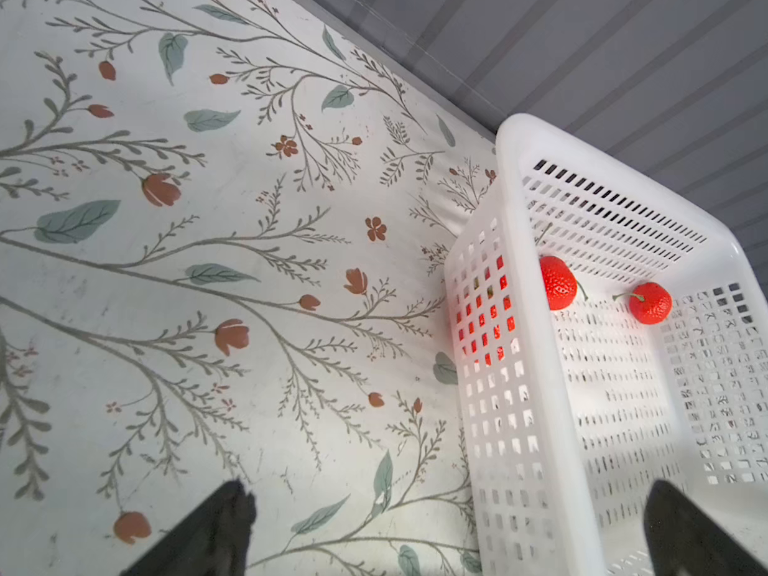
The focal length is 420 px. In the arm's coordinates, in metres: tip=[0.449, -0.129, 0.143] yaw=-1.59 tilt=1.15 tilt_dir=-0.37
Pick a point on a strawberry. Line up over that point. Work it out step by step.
Strawberry: at (559, 278)
Where the gripper would land: (268, 520)
Offset right in the picture ≈ 0.166 m
Offset up in the picture ≈ 0.148 m
Picture right, in the arm's axes = (cos(yaw), sin(yaw)) = (cos(-1.59), sin(-1.59)) = (-0.019, -1.000)
Picture up, in the arm's axes = (-sin(yaw), cos(yaw)) = (1.000, -0.019)
Move = offset right × picture right + offset up × picture up = 0.166 × (-0.019, -1.000) + 0.148 × (1.000, -0.019) = (0.145, -0.169) m
Target = tip + move = (0.449, -0.129) + (0.145, -0.169) = (0.594, -0.298) m
Length of the move = √(0.145² + (-0.169)²) = 0.223 m
Lined up before the move (within 0.02 m)? 0.223 ≥ 0.02, so no
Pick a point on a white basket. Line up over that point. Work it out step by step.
White basket: at (604, 402)
Where the gripper would land: (268, 520)
Offset right in the picture ≈ 0.257 m
Offset up in the picture ≈ 0.086 m
Picture right, in the arm's axes = (cos(yaw), sin(yaw)) = (cos(-1.59), sin(-1.59)) = (-0.019, -1.000)
Picture up, in the arm's axes = (-sin(yaw), cos(yaw)) = (1.000, -0.019)
Move = offset right × picture right + offset up × picture up = 0.257 × (-0.019, -1.000) + 0.086 × (1.000, -0.019) = (0.081, -0.259) m
Target = tip + move = (0.449, -0.129) + (0.081, -0.259) = (0.530, -0.388) m
Length of the move = √(0.081² + (-0.259)²) = 0.271 m
Lined up before the move (within 0.02 m)? 0.271 ≥ 0.02, so no
